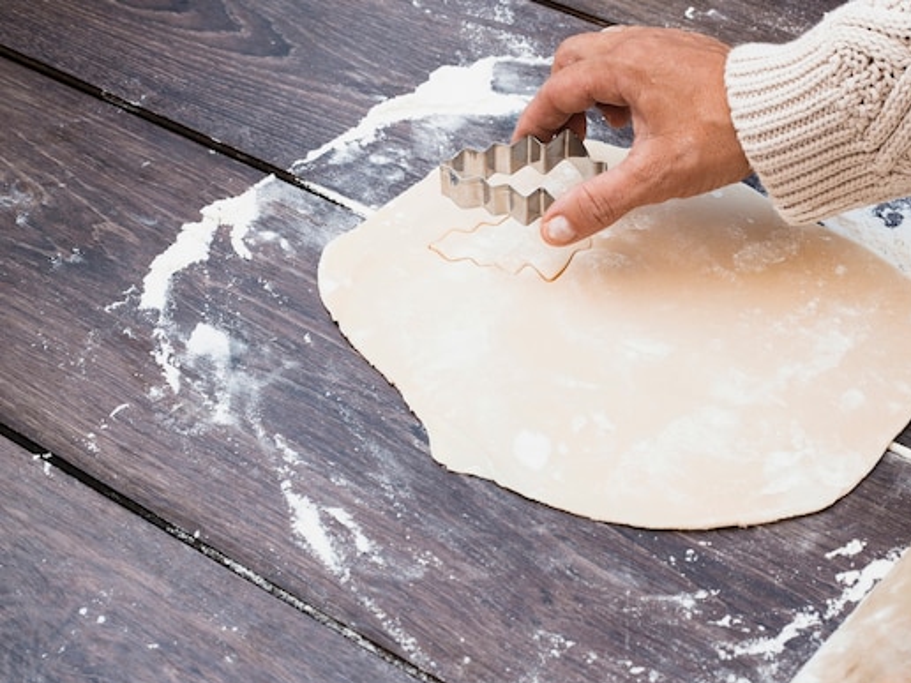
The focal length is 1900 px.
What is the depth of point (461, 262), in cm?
100.6
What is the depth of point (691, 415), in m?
0.935
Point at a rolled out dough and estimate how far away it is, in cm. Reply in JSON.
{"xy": [643, 355], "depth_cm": 96.0}
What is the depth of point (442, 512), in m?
0.901
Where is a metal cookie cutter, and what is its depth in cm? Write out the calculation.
Location: (509, 163)
Endpoints: (442, 191), (604, 163)
Size in the image = √((604 − 442)² + (191 − 163)²) = 164 px
Actual size ≈ 8.8 cm
Depth = focal length × actual size / size in the image = 1900 × 8.8 / 164 = 102.0 cm
